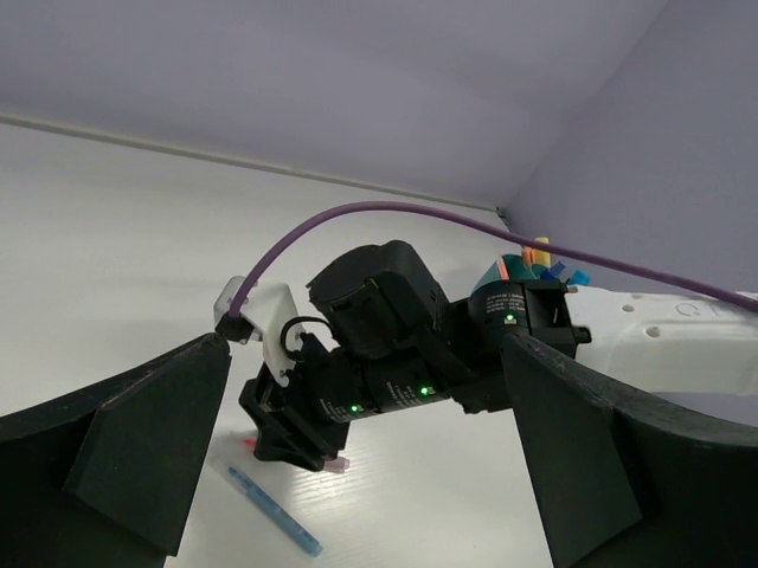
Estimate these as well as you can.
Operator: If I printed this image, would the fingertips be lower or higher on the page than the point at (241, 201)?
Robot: In the image, the fingertips appear lower than the point at (241, 201).
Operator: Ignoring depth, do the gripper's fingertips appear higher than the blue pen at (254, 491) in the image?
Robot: Yes.
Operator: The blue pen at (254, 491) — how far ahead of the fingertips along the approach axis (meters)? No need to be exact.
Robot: 0.04 meters in the pointing direction.
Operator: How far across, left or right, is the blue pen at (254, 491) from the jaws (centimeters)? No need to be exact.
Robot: 11 centimeters to the left.
